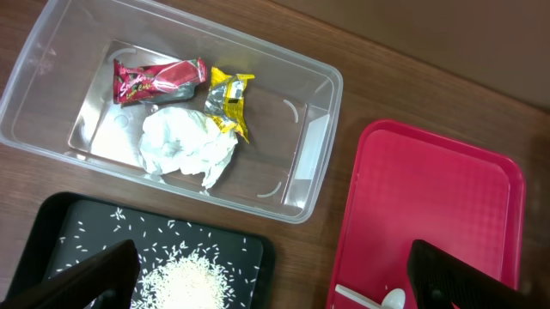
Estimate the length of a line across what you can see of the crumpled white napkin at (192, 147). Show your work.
Real span ≈ 11.5 cm
Edges: (141, 136), (231, 156)
Apparent span = √((231 − 141)² + (156 − 136)²) = 92 px
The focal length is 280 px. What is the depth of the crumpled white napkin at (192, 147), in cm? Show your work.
Distance from the camera = focal length × real span / apparent span = 280 × 11.5 / 92 = 35.0 cm
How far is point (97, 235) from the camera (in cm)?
34.2
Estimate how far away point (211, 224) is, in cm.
37.0
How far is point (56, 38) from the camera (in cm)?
29.2
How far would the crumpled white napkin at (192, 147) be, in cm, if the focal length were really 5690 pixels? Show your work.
Distance from the camera = focal length × real span / apparent span = 5690 × 11.5 / 92 = 711.2 cm
